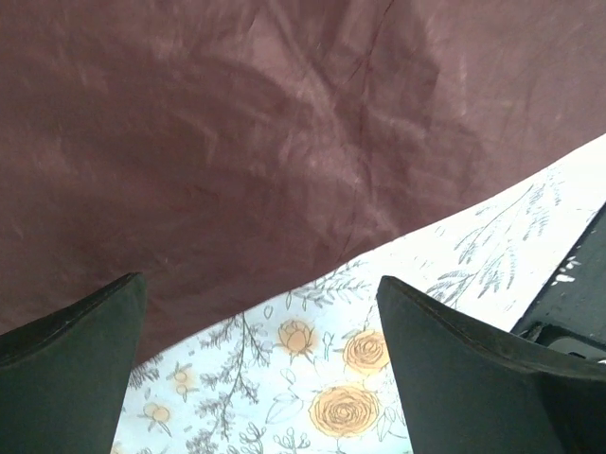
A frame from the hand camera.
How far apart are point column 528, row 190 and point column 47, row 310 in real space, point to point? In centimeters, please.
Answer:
23.9 centimeters
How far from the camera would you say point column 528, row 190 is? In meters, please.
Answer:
0.191 meters
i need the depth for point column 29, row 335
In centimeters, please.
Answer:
8.4 centimeters
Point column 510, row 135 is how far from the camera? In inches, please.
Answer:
7.2 inches
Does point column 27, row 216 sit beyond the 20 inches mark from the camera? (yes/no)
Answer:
No
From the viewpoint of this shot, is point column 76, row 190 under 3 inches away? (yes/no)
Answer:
No
